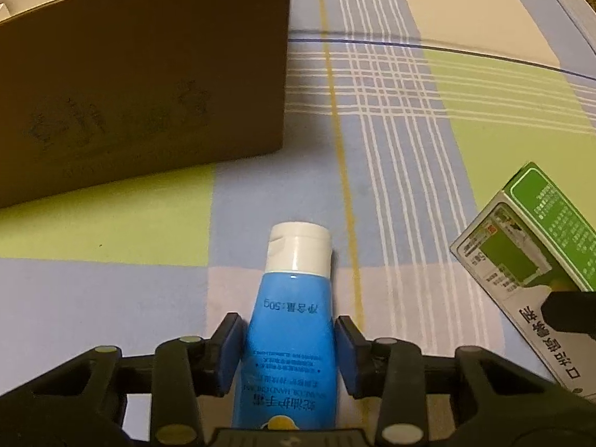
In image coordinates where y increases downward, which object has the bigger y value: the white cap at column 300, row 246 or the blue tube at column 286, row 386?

the blue tube

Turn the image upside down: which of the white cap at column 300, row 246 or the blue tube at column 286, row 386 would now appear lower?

the white cap

